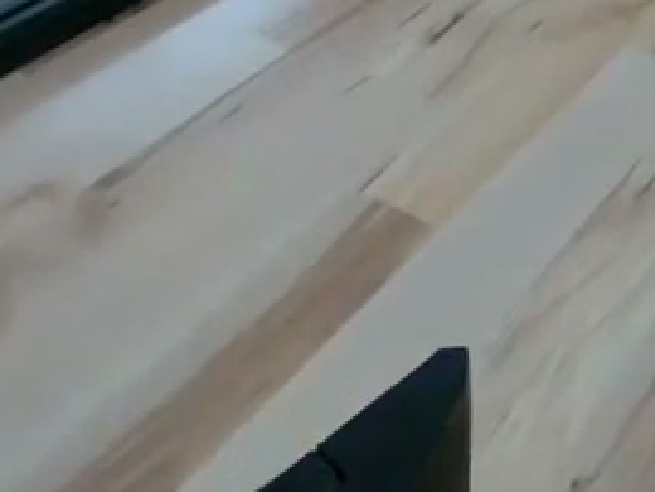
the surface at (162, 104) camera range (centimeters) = 39
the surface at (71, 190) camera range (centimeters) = 36
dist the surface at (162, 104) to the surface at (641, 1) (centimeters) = 24
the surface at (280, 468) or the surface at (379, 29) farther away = surface at (379, 29)
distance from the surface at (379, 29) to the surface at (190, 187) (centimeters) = 13
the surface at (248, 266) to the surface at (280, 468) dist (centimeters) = 8
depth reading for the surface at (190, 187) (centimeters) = 35
